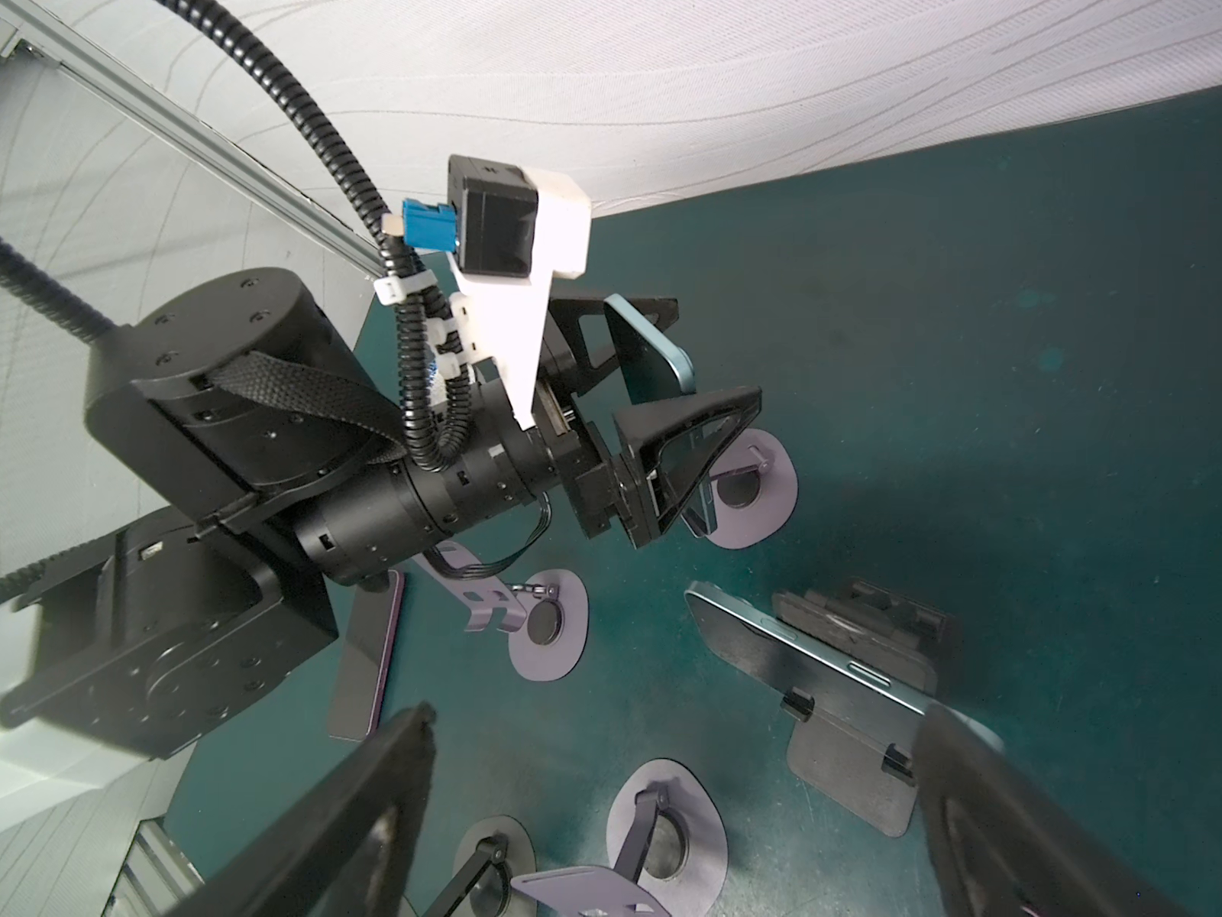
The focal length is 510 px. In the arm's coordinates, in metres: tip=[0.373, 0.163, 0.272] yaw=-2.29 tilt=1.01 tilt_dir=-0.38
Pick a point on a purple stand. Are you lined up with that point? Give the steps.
Purple stand: pixel (765, 484)
Going straight down, the gripper lands at: (852, 723)
Offset right in the image ≈ -0.051 m
Offset up in the image ≈ 0.146 m
Image right, in the arm's axes = (cos(yaw), sin(yaw)) = (cos(-2.29), sin(-2.29)) = (-0.659, -0.752)
Image up, in the arm's axes = (-sin(yaw), cos(yaw)) = (0.752, -0.659)
Move = offset right * image right + offset up * image up = -0.051 * (-0.659, -0.752) + 0.146 * (0.752, -0.659) = (0.143, -0.058) m
Target = tip + move = (0.373, 0.163) + (0.143, -0.058) = (0.516, 0.105) m
Distance to move = sqrt(0.143^2 + (-0.058)^2) = 0.154 m
Lined up (within 0.02 m)? 0.154 >= 0.02, so no
